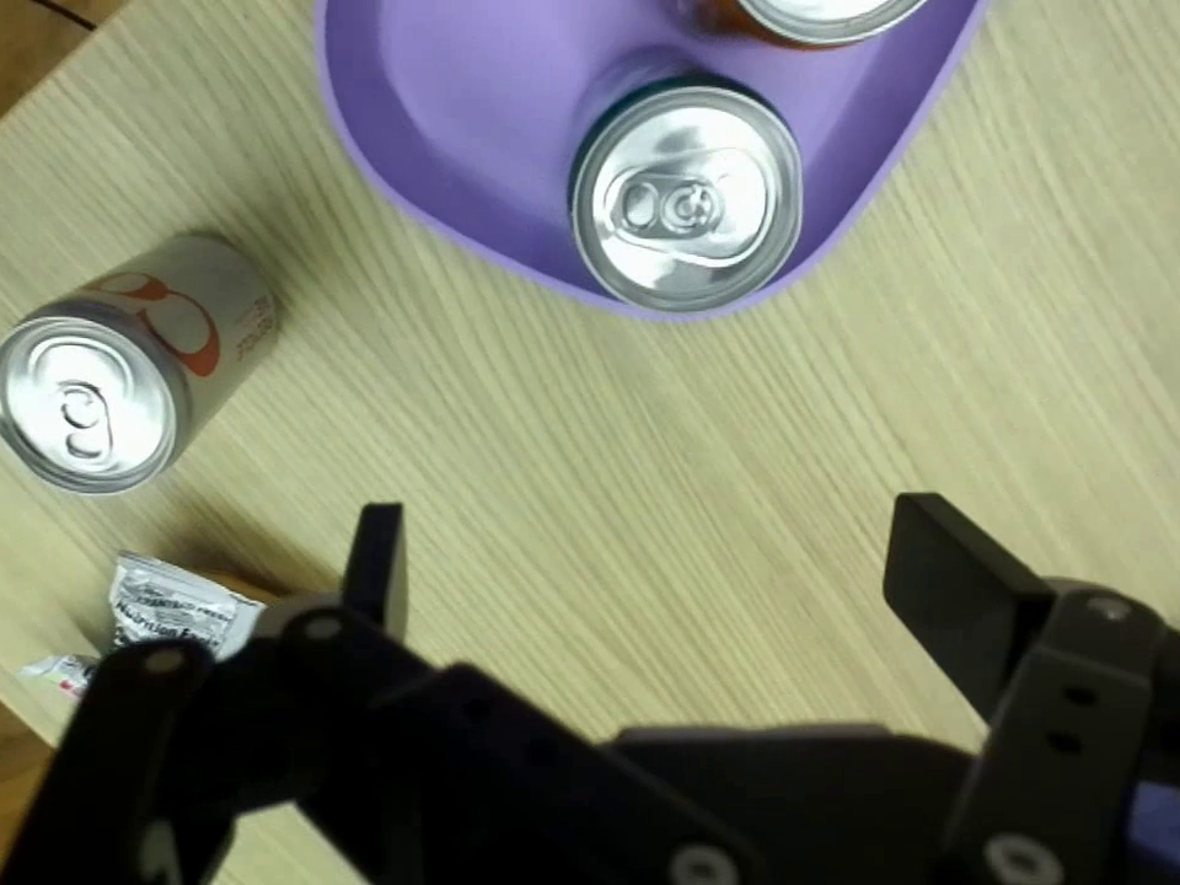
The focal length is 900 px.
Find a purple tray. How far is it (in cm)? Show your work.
Pixel: (456, 75)
Endpoints: (354, 159), (895, 159)
Apparent span = 895 - 354 = 541 px
Physical span ≈ 17.5 cm
Depth = focal length × physical span / apparent span = 900 × 17.5 / 541 = 29.1 cm
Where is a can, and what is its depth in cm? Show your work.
Pixel: (118, 366)
Endpoints: (69, 294), (202, 427)
Apparent span = √((202 - 69)² + (427 - 294)²) = 188 px
Physical span ≈ 5.1 cm
Depth = focal length × physical span / apparent span = 900 × 5.1 / 188 = 24.4 cm
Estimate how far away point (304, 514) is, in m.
0.38
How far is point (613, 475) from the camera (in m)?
0.36
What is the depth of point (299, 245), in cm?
33.1
